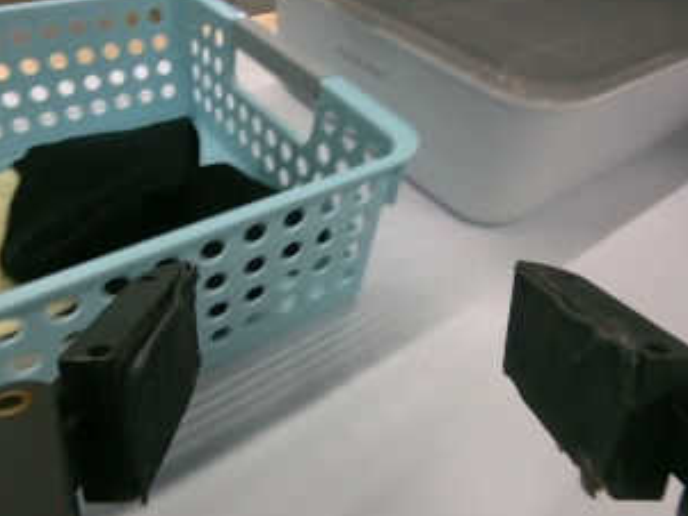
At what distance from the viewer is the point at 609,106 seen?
0.25 metres

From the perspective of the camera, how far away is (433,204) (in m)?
0.29

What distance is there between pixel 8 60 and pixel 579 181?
327 millimetres

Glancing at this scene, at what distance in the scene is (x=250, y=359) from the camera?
0.20m

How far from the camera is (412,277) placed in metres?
0.25

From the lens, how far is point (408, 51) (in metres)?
0.26

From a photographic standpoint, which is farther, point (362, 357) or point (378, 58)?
point (378, 58)

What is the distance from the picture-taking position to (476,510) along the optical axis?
0.564ft

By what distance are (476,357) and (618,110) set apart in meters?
0.15

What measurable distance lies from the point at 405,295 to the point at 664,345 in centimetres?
17.1

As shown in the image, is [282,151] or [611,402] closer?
[611,402]

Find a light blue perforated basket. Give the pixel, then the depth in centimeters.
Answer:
(334, 179), 16.4 centimeters

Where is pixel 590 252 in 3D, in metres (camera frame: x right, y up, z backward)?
(0.130, 0.003, -0.268)

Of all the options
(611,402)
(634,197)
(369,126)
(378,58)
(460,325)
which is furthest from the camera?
(634,197)

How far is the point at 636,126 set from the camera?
0.30 meters

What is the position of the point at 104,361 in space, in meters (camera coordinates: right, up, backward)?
(-0.031, -0.014, -0.063)

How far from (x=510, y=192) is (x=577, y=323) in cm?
19.7

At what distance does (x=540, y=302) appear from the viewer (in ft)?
0.29

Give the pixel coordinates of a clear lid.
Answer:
(563,53)
